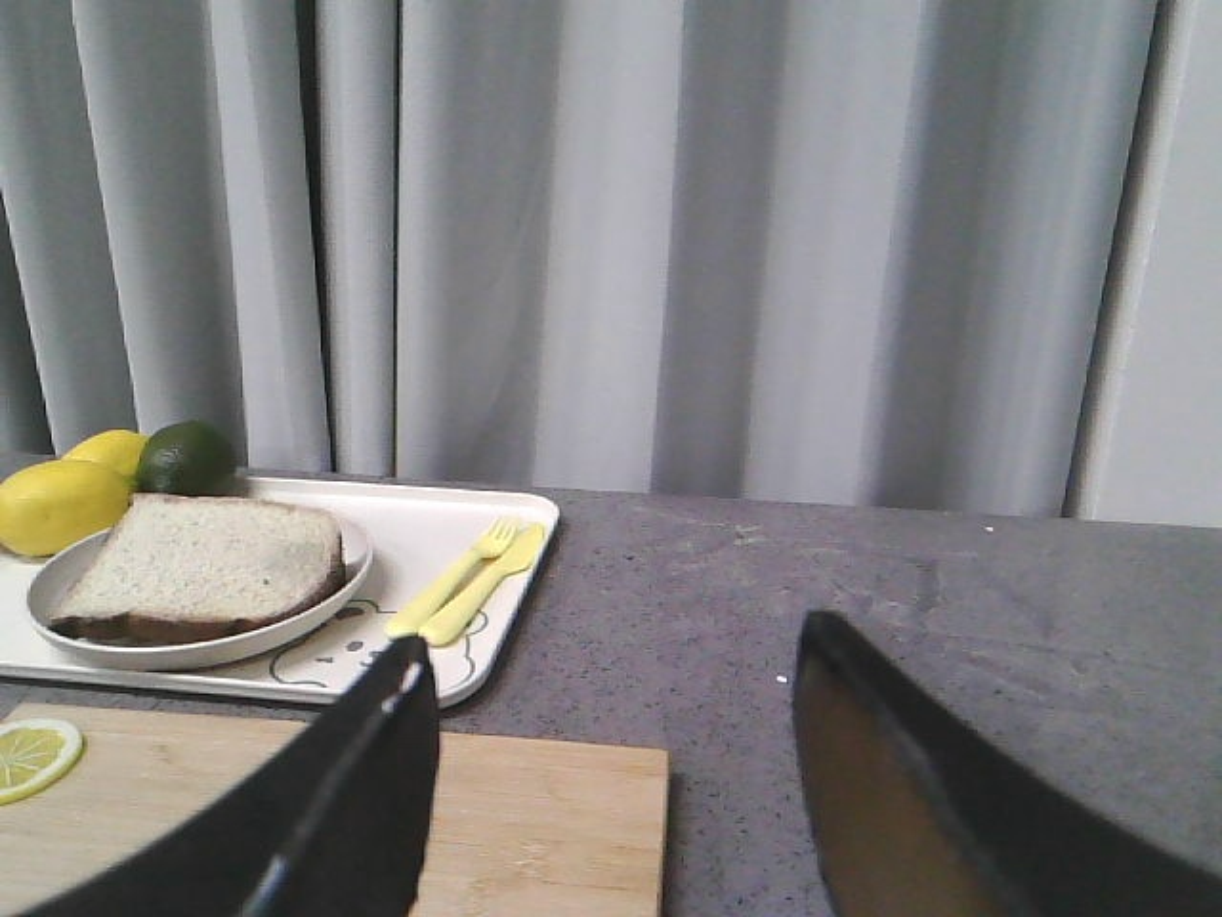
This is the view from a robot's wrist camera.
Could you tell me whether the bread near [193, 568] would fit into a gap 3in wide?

No

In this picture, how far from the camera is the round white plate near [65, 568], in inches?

About 23.1in

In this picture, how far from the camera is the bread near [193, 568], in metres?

About 0.549m

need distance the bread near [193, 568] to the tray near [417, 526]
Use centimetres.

About 18.2cm

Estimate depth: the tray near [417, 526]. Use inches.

About 27.6in

